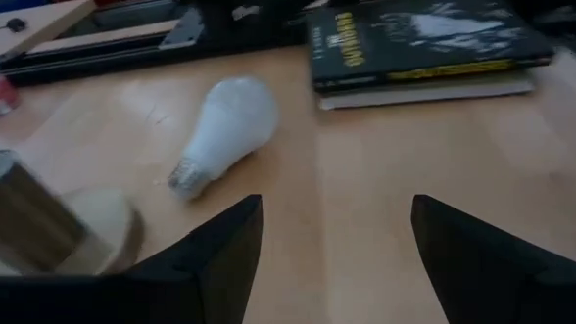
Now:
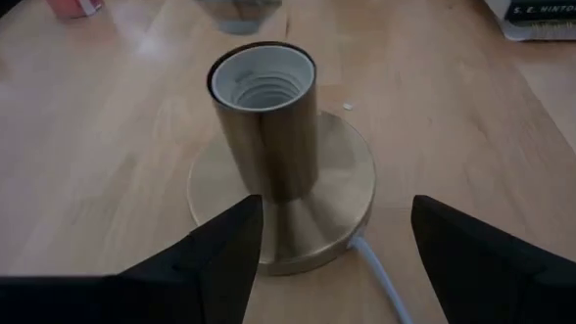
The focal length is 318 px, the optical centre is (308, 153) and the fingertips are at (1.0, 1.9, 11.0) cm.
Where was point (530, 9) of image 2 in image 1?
[330, 82]
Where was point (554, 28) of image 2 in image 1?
[356, 97]
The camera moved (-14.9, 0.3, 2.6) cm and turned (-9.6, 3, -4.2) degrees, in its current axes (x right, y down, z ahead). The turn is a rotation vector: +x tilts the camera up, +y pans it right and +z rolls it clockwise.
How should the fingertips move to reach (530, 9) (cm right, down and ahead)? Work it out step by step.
Match in image 1: (330, 82)
Lens distortion: small
Without the rotation = (330, 82) rotated by (9.6, -3, 4.2) degrees = (321, 25)
Parallax in x = 321 - 530 = -209 px
Pixels from centre = 321 - 308 = 13 px
Depth = (focal length * move right - pixels from centre * move ahead) / parallax = (318 * (-14.9) - 13 * 2.6) / (-209) = (-4738.2 - 33.8) / (-209) = -4772 / (-209) = 22.8 cm
Right of the camera: about 16.2 cm
Down from the camera: about -10.5 cm
From the fingertips = (right, down, depth) - fingertips = (16.2, -10.5, 22.8) - (1.0, 1.9, 11.0) = (15.2, -12.4, 11.8) cm
Would closing now pinch that exact spot? no
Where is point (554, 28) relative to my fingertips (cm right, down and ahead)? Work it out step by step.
Match in image 1: (356, 97)
Lens distortion: small
Without the rotation = (356, 97) rotated by (9.6, -3, 4.2) degrees = (347, 44)
Parallax in x = 347 - 554 = -207 px
Pixels from centre = 347 - 308 = 39 px
Depth = (focal length * move right - pixels from centre * move ahead) / parallax = (318 * (-14.9) - 39 * 2.6) / (-207) = (-4738.2 - 101.4) / (-207) = -4839.6 / (-207) = 23.4 cm
Right of the camera: about 18.4 cm
Down from the camera: about -9.3 cm
From the fingertips = (right, down, depth) - fingertips = (18.4, -9.3, 23.4) - (1.0, 1.9, 11.0) = (17.4, -11.2, 12.4) cm
Would closing now pinch that exact spot? no
